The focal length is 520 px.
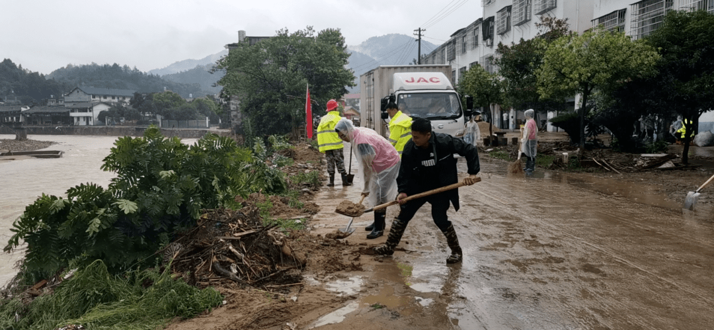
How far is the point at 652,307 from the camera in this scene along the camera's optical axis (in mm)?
4160

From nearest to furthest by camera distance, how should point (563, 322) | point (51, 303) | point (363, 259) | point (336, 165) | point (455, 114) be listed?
point (563, 322)
point (51, 303)
point (363, 259)
point (336, 165)
point (455, 114)

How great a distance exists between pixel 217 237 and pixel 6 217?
1175cm

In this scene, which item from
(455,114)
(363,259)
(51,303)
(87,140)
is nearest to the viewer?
(51,303)

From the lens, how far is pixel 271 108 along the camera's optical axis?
31.9 meters

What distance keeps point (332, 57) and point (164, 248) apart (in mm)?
29325

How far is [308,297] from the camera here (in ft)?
15.2

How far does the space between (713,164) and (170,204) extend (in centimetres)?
1484

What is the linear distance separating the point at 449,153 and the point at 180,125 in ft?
237

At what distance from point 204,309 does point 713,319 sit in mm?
3973

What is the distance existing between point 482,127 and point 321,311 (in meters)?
23.7

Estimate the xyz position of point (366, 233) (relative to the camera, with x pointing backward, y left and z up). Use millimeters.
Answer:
(-7102, -131, -933)

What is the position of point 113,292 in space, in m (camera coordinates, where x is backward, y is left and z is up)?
(-4.70, 2.21, -1.16)

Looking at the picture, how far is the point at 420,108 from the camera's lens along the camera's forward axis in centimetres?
1538

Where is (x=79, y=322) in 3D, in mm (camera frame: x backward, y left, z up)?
(-4105, 2197, -1246)

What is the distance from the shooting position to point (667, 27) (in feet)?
44.7

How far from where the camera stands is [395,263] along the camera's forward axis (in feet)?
18.5

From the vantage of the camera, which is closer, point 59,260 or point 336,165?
point 59,260

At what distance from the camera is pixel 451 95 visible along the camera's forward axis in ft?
50.9

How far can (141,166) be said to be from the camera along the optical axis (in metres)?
5.46

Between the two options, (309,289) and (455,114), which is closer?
(309,289)

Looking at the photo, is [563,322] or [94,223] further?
[94,223]

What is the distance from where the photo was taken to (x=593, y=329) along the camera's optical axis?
12.4ft
